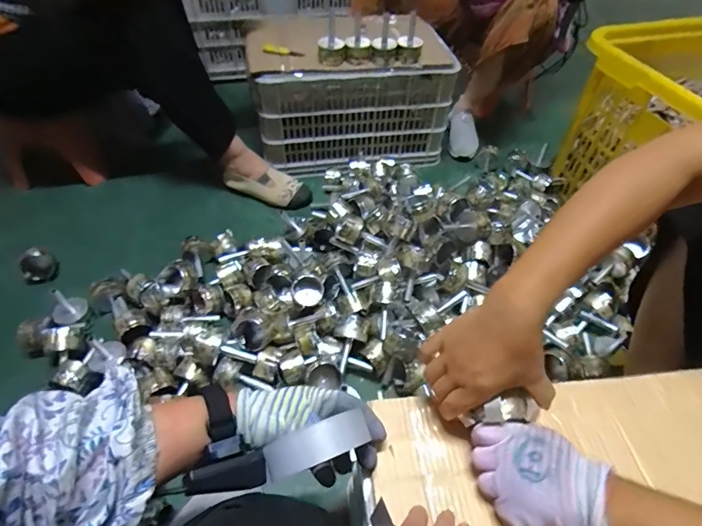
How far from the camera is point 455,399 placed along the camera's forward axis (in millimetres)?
387

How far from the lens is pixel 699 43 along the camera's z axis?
96.2 centimetres

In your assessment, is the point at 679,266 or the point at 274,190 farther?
the point at 274,190

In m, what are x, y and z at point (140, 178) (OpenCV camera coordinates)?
(-0.596, -0.238, 1.134)

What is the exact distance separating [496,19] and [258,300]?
0.931m

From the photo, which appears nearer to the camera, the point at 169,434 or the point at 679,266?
the point at 169,434

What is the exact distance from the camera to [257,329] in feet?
2.439

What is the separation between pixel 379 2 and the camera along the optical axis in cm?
131.1

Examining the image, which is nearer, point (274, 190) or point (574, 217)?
point (574, 217)

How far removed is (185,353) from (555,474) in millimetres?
613

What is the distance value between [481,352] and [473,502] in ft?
0.492

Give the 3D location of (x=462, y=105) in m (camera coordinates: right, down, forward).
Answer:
(0.347, -0.488, 1.244)

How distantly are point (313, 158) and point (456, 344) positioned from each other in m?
0.856

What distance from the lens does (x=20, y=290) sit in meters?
1.329

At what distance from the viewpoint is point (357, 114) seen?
41.07 inches

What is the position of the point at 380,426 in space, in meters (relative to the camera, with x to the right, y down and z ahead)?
(0.028, 0.159, 0.389)

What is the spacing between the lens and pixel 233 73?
4.747 feet

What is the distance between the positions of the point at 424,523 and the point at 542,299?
221 millimetres

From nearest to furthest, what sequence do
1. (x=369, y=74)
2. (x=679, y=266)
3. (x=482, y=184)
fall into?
1. (x=679, y=266)
2. (x=482, y=184)
3. (x=369, y=74)

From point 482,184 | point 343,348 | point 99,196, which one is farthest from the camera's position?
point 99,196

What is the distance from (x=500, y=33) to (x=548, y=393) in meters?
0.956

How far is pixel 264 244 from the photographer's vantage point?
2.950 feet

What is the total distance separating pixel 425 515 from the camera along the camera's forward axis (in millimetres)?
361
